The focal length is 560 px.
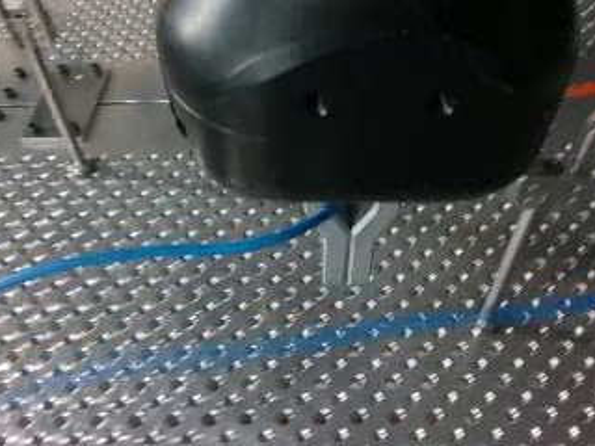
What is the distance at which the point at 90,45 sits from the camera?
1.822 ft

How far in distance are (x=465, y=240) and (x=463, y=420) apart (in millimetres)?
125

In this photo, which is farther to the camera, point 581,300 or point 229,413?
point 581,300

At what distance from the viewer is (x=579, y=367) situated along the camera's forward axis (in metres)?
0.32

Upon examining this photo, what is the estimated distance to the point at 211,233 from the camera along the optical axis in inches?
15.41

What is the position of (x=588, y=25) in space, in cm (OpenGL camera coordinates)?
(27.9, 19.0, -54.7)

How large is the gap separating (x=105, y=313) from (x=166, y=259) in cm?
5.2

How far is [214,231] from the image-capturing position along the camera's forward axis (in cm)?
39.2

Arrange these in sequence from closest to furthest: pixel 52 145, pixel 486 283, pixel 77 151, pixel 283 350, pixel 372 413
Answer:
pixel 372 413 < pixel 283 350 < pixel 486 283 < pixel 77 151 < pixel 52 145

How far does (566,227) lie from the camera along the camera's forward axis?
38.4 centimetres

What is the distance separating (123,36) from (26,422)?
388 millimetres

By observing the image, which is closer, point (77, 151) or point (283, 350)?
point (283, 350)

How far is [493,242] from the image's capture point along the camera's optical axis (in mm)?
377

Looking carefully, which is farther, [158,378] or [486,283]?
[486,283]

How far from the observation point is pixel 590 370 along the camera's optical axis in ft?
1.03

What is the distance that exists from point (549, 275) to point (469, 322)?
0.217 feet

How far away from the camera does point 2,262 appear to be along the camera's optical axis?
384mm

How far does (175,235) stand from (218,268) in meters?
0.04

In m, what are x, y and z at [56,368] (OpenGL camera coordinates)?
(-0.139, -0.085, -0.328)

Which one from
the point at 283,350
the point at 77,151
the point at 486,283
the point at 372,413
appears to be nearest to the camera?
the point at 372,413

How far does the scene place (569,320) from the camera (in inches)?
13.23

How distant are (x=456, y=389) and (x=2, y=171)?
0.37 metres

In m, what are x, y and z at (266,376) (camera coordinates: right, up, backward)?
(-0.017, -0.087, -0.319)
